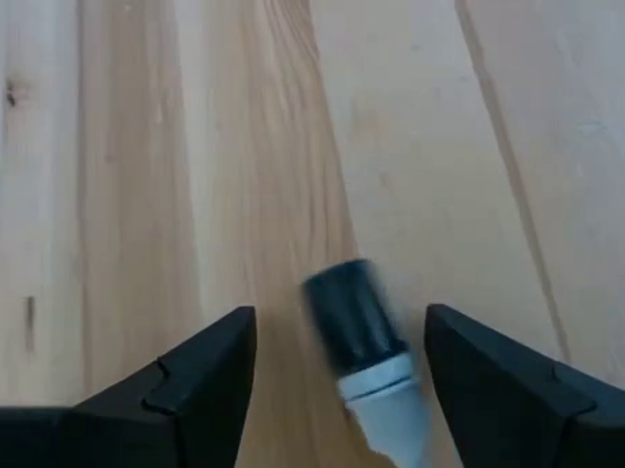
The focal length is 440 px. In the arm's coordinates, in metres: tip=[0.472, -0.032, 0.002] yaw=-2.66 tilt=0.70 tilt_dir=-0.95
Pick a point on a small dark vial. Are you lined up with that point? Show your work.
Small dark vial: at (363, 344)
Spot straight below the gripper: (344, 328)
Offset right in the picture ≈ 0.005 m
Offset up in the picture ≈ -0.006 m
Picture right, in the arm's axes = (cos(yaw), sin(yaw)) = (cos(-2.66), sin(-2.66)) = (-0.886, -0.463)
Picture up, in the arm's axes = (-sin(yaw), cos(yaw)) = (0.463, -0.886)
Move = offset right · picture right + offset up · picture up = 0.005 · (-0.886, -0.463) + (-0.006) · (0.463, -0.886) = (-0.007, 0.003) m
Target = tip + move = (0.472, -0.032) + (-0.007, 0.003) = (0.465, -0.029) m
Distance to move = √((-0.007)² + 0.003²) = 0.008 m
Lined up (within 0.02 m)? 0.008 < 0.02, so yes
